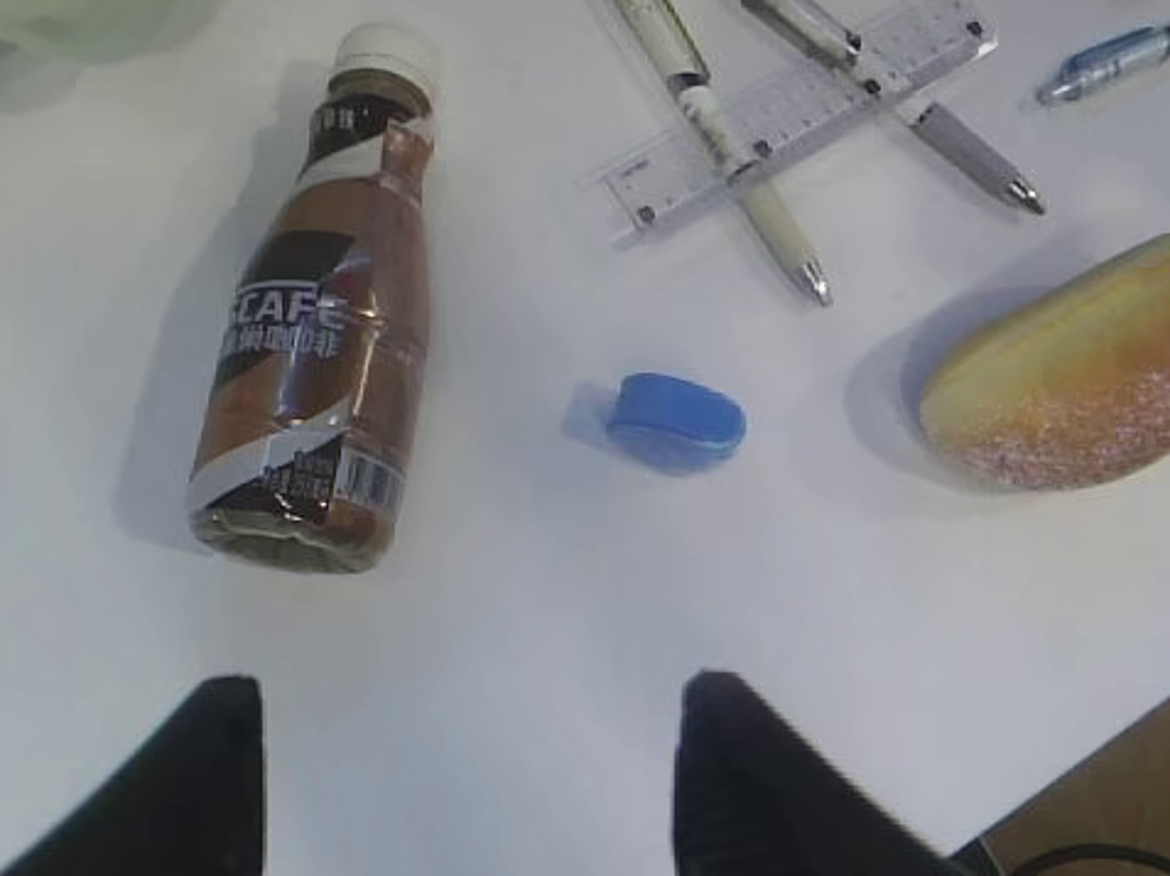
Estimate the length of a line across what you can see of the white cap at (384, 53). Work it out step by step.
Real size ≈ 3.0 cm
Edge pixels: (342, 41), (437, 68)
Size in pixels = √((437 - 342)² + (68 - 41)²) = 99 px
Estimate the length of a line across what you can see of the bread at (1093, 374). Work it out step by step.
Real size ≈ 5.9 cm
Edge pixels: (1051, 295), (1144, 468)
Size in pixels = √((1144 - 1051)² + (468 - 295)²) = 196 px
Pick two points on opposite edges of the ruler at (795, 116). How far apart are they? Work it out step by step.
Real size ≈ 3.1 cm
Edge pixels: (773, 76), (813, 150)
Size in pixels = √((813 - 773)² + (150 - 76)²) = 84 px
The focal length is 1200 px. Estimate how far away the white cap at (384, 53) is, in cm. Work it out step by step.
Distance = focal length · real size / size in pixels = 1200 · 3.0 / 99 = 36.4 cm
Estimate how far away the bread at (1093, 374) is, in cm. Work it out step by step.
Distance = focal length · real size / size in pixels = 1200 · 5.9 / 196 = 36.1 cm
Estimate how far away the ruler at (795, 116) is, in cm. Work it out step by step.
Distance = focal length · real size / size in pixels = 1200 · 3.1 / 84 = 44.3 cm
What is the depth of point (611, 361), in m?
0.401
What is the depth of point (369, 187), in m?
0.351
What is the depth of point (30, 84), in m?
0.390
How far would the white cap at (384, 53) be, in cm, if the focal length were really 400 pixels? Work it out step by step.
Distance = focal length · real size / size in pixels = 400 · 3.0 / 99 = 12.1 cm
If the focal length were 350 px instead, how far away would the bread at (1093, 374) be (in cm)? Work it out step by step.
Distance = focal length · real size / size in pixels = 350 · 5.9 / 196 = 10.5 cm
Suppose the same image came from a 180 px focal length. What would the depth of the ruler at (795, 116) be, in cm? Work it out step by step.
Distance = focal length · real size / size in pixels = 180 · 3.1 / 84 = 6.6 cm
